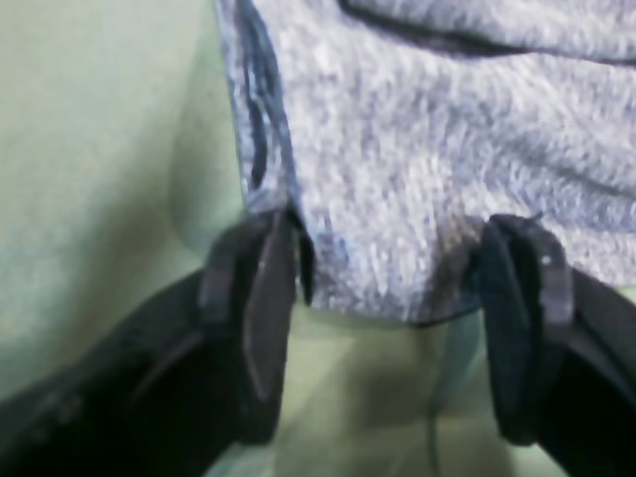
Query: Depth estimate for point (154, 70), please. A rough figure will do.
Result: 126 millimetres.
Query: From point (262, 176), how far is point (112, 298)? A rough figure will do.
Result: 40 millimetres.
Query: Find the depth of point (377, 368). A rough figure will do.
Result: 117 millimetres.
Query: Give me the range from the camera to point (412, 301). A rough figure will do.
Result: 112 millimetres.
